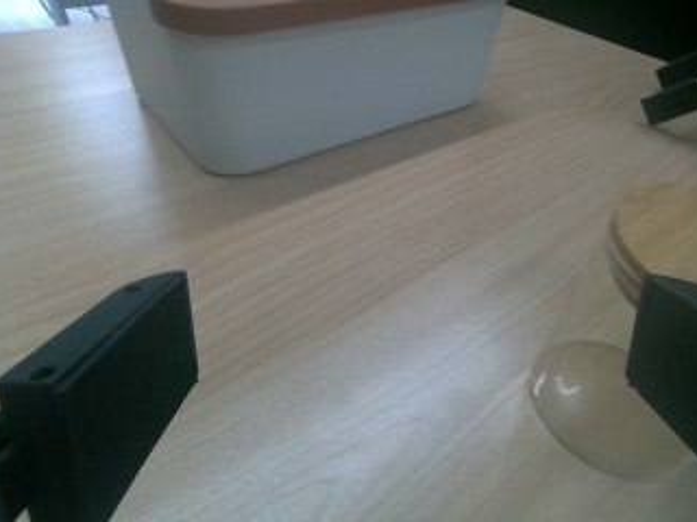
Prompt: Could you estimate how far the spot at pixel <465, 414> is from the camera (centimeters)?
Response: 18.1cm.

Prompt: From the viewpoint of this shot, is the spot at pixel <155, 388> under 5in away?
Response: Yes.

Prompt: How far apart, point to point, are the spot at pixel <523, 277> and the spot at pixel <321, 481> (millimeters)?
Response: 142mm.

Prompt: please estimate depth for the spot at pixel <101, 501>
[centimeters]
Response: 6.6cm.

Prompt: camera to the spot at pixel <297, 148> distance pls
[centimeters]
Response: 29.6cm.

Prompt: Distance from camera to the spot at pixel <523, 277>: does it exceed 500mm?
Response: No.

